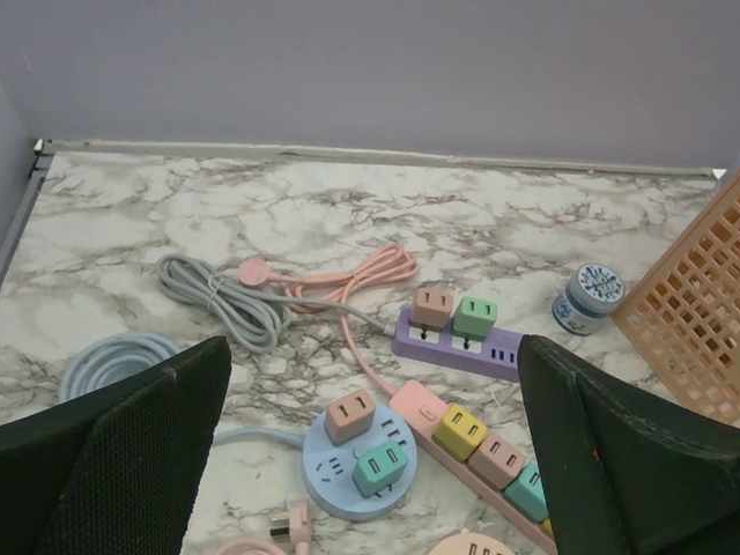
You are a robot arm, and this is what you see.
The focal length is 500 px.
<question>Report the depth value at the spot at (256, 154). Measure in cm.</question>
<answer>75.7 cm</answer>
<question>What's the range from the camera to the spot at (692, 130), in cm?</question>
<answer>85.2 cm</answer>
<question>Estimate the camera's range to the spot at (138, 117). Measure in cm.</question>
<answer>72.7 cm</answer>
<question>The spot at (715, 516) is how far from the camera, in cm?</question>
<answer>5.8 cm</answer>
